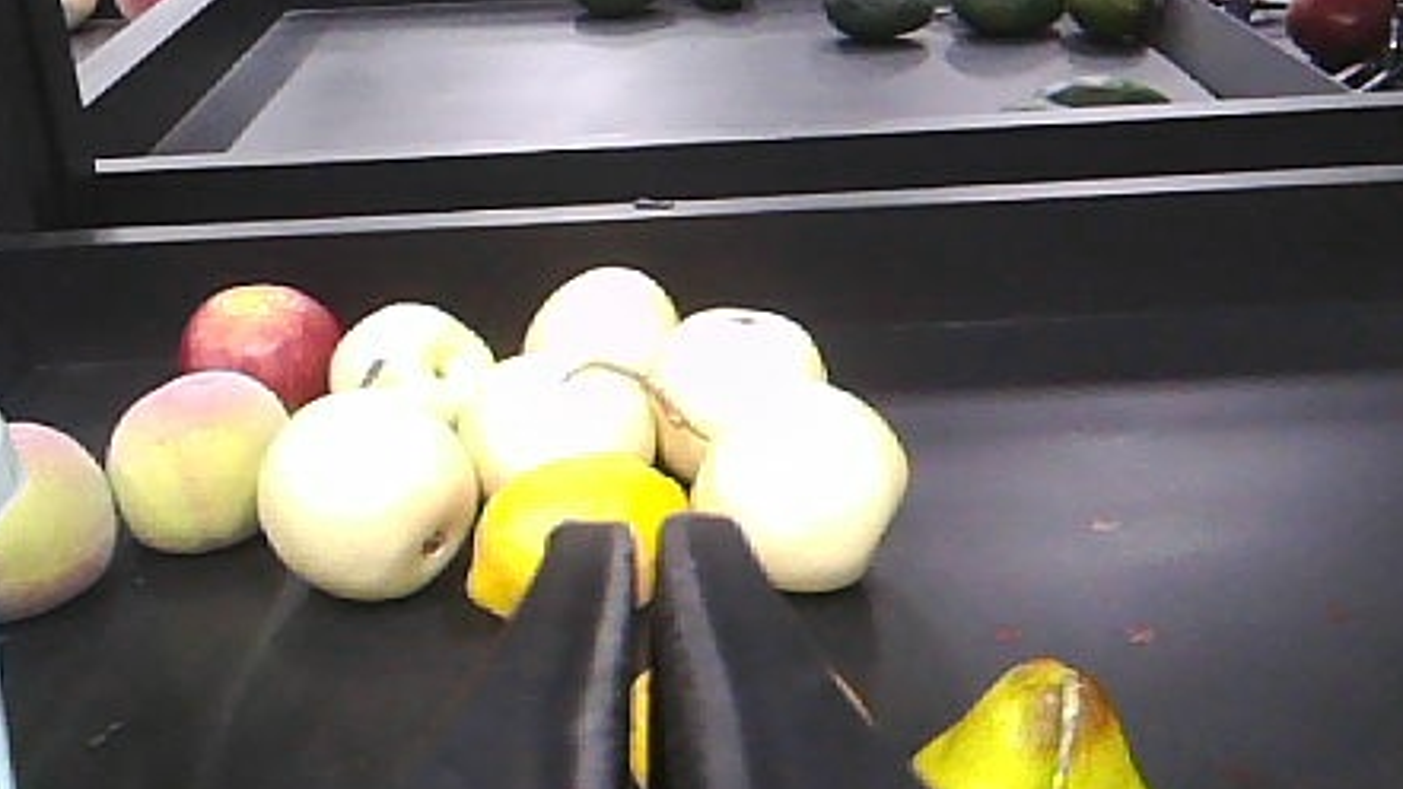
Q: Depth to the apple at pixel column 367, row 481, please. [cm]
A: 60.6
Q: Do you know how wide the apple at pixel column 367, row 481 is, in cm?
A: 8.5
